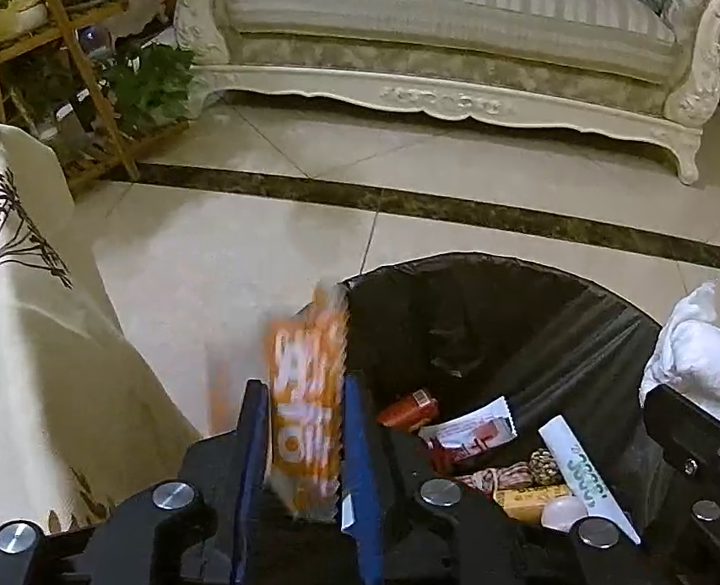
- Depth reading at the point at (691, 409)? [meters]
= 0.128
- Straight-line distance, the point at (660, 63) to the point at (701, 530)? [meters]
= 1.440
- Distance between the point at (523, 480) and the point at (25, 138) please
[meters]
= 0.430
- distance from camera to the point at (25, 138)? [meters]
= 0.332
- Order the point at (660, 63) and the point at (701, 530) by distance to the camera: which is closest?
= point at (701, 530)
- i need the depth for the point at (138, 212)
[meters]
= 1.197
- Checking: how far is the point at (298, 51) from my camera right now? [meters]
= 1.333
